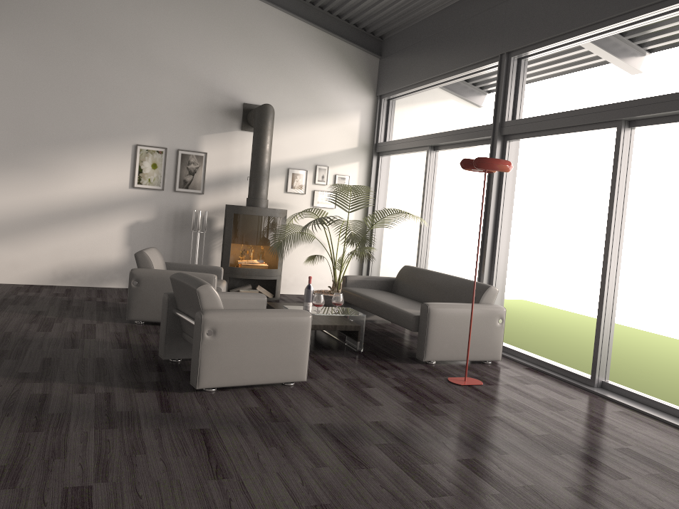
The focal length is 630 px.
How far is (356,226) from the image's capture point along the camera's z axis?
9596 mm

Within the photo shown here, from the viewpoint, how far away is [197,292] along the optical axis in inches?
168

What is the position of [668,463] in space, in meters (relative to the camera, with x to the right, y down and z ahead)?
(1.89, 1.20, 3.65)

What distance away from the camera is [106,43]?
26.6ft

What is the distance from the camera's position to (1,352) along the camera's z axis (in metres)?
4.76

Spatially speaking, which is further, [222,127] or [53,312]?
[222,127]

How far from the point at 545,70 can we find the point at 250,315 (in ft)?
20.5

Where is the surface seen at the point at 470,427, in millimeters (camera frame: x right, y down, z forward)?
(822, 1084, 3985)

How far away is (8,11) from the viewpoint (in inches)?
303

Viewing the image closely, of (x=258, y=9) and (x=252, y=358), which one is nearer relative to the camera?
(x=252, y=358)

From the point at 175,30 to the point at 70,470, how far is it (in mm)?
6867

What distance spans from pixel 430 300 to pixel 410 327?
3.43 ft

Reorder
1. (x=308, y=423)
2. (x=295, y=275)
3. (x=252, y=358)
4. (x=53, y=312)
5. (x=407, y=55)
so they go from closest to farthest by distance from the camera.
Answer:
1. (x=308, y=423)
2. (x=252, y=358)
3. (x=53, y=312)
4. (x=407, y=55)
5. (x=295, y=275)

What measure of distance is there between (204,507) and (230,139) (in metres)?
6.75

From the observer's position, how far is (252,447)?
132 inches

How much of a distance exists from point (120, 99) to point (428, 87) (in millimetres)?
4058

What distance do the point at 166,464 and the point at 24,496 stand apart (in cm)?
63

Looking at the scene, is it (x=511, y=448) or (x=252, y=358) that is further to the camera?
(x=252, y=358)

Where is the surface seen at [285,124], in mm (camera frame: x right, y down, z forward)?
(-780, -1870, 9057)

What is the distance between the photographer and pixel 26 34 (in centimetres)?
778

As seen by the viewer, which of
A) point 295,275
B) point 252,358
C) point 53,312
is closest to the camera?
point 252,358

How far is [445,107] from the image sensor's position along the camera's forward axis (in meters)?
9.95

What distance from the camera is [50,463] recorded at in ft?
9.67
